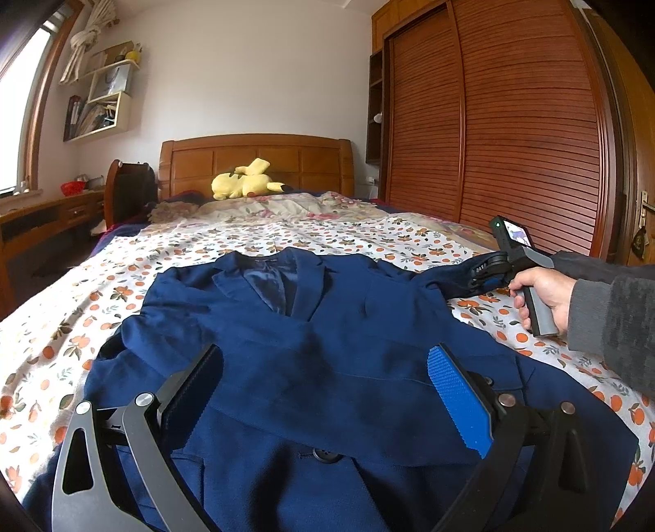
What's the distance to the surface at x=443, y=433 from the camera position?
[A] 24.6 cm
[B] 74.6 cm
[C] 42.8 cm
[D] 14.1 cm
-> D
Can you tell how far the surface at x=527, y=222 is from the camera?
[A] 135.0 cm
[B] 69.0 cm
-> B
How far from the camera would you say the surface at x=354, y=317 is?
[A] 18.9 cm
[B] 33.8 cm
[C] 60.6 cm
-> B
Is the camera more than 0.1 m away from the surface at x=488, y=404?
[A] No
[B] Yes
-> A
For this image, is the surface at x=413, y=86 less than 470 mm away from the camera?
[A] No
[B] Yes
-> A
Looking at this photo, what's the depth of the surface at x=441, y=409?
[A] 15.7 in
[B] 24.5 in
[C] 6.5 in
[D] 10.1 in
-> C
